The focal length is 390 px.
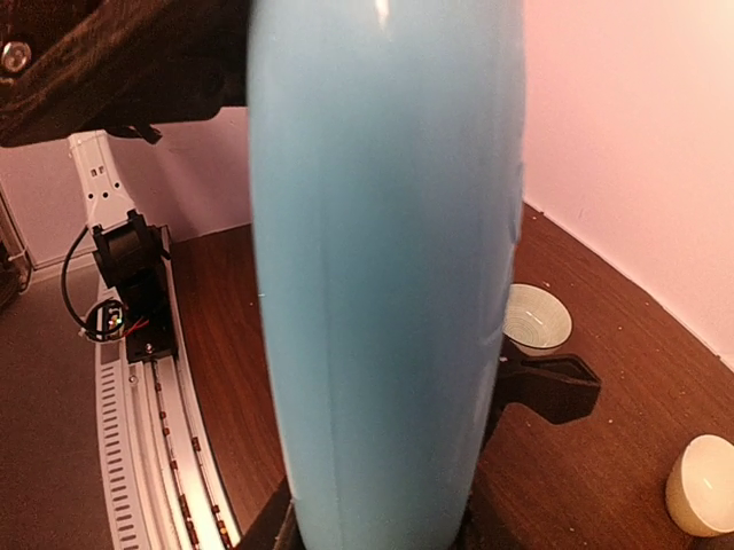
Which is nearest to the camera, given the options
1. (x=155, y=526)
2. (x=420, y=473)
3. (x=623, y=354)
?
(x=420, y=473)

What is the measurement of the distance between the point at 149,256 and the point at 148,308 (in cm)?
8.6

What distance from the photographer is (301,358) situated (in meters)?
0.047

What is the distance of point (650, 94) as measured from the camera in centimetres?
49.6

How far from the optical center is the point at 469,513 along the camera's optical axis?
0.066 metres

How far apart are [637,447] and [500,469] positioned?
7.21 inches

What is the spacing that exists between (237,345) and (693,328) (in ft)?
2.415

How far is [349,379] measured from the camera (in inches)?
1.80

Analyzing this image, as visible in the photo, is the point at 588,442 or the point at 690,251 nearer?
the point at 588,442

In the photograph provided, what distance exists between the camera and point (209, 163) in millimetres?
624

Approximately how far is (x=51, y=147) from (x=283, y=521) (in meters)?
0.681

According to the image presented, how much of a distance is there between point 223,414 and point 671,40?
2.753 ft

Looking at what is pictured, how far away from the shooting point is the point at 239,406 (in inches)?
15.48

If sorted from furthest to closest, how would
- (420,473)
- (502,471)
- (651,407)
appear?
(651,407), (502,471), (420,473)

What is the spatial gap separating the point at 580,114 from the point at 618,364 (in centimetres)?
47.5

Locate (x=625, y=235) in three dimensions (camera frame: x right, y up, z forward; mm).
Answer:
(474, 69, 622)

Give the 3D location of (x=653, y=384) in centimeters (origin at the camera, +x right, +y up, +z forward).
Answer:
(38.7, -15.5, 42.6)

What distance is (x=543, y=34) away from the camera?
0.644 meters

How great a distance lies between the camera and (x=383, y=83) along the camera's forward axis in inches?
1.40

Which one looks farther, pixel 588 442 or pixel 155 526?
pixel 588 442

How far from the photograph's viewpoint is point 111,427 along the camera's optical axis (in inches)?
13.54

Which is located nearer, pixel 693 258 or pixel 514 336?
pixel 514 336

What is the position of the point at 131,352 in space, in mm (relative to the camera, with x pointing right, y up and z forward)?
(-304, -101, 420)
